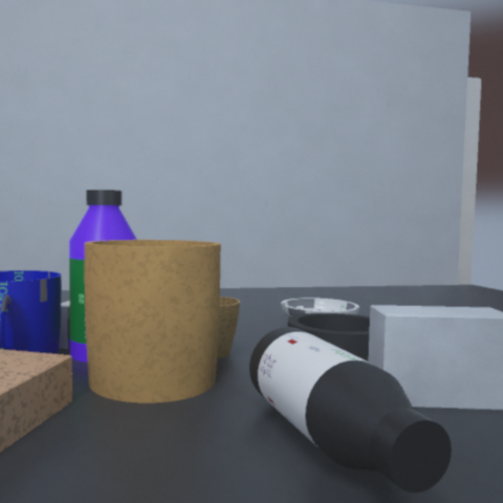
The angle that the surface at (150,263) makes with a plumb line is 0 degrees.
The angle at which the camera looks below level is 4 degrees.
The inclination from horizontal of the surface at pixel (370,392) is 31 degrees.
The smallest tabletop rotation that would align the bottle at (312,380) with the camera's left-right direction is 69 degrees.
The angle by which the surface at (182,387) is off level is 87 degrees.
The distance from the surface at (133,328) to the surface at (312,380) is 0.122 meters.
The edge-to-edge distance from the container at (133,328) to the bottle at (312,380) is 0.035 meters.
